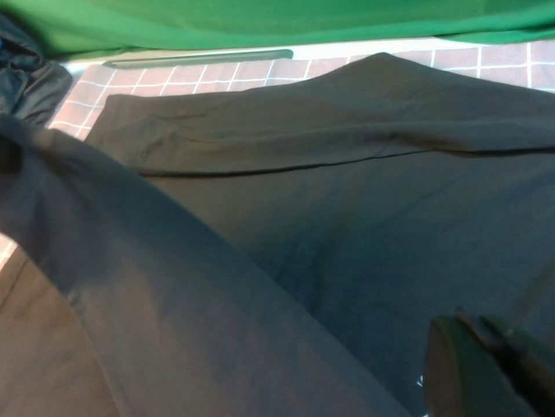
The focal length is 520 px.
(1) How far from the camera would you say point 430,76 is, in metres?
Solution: around 0.532 metres
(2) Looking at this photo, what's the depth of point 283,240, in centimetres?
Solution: around 47.3 centimetres
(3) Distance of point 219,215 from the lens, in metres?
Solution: around 0.513 metres
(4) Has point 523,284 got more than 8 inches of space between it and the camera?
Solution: yep
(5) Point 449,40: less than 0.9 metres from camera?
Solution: yep
